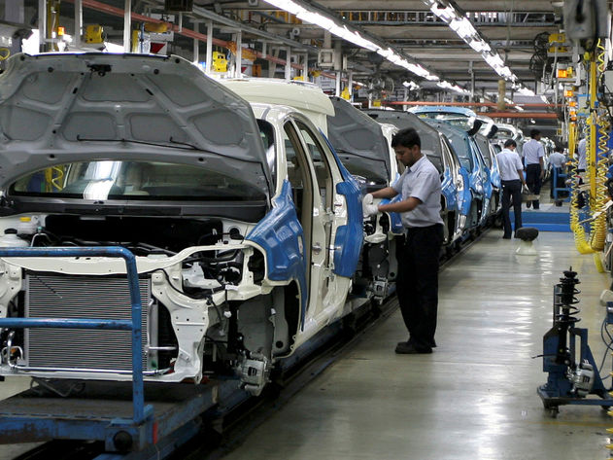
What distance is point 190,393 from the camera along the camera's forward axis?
517 centimetres

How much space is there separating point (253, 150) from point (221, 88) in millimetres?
360

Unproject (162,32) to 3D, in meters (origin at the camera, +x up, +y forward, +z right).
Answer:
(3.07, 16.13, -2.24)

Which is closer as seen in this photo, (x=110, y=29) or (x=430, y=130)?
(x=430, y=130)

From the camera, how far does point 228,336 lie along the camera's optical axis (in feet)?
17.1

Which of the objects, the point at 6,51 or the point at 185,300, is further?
the point at 6,51

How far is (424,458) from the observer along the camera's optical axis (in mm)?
5434

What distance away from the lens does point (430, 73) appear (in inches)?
1268

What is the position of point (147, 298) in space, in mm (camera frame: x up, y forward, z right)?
(-314, 4784, -737)

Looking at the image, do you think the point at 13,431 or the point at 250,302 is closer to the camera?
the point at 13,431

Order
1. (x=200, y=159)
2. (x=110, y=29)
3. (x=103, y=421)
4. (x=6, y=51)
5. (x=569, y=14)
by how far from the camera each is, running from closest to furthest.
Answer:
(x=103, y=421), (x=200, y=159), (x=569, y=14), (x=6, y=51), (x=110, y=29)

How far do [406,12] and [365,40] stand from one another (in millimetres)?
1089

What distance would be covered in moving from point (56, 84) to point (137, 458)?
2.02 metres

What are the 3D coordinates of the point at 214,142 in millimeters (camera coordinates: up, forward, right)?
(450, 5332, -475)

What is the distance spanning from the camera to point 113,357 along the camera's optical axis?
15.6ft

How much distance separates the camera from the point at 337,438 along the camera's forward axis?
19.1 ft

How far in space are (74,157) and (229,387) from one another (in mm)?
1516

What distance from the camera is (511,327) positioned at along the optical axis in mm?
9685

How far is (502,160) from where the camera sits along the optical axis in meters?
18.2

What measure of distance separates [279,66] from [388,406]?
23613mm

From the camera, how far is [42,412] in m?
4.68

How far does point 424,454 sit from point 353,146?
495 cm

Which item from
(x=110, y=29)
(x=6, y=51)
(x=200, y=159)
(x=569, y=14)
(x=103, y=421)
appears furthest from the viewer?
(x=110, y=29)
